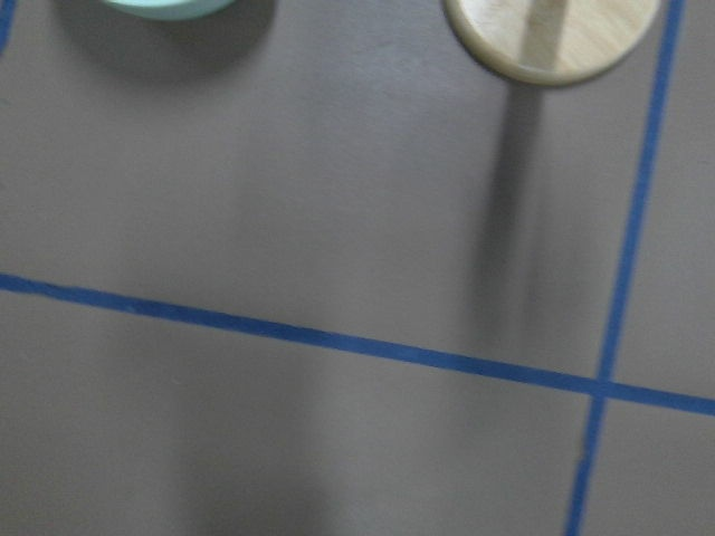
The distance between the lens and point (194, 39) is 31.6 cm.
The distance from the camera to point (291, 30) is 31.9 cm.
The depth of point (211, 258) is 31.8 cm.
In this image, the depth of point (573, 17) is roughly 31.7 cm.
